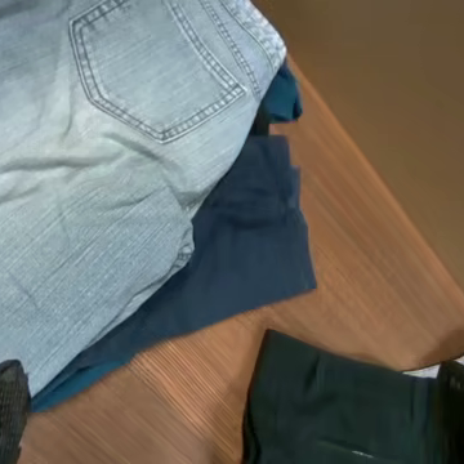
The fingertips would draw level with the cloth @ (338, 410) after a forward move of twenty-four centimetres.
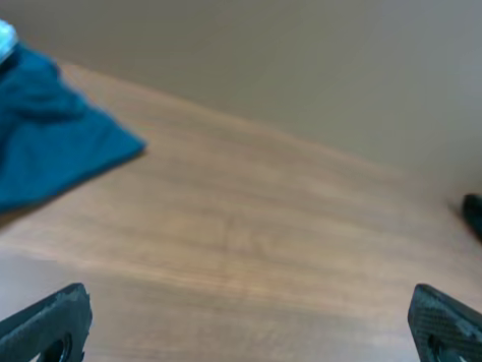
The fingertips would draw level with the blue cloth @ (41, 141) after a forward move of twenty-five centimetres.
